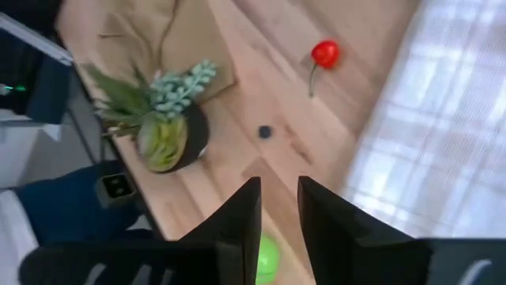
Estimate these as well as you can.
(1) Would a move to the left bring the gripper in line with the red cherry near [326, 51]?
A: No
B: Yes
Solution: A
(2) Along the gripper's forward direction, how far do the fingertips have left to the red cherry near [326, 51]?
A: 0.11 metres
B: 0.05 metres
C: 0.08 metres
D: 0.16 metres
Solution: D
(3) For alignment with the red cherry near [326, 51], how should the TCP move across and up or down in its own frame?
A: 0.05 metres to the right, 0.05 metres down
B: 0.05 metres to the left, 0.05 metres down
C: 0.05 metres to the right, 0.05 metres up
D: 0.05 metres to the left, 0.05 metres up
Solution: C
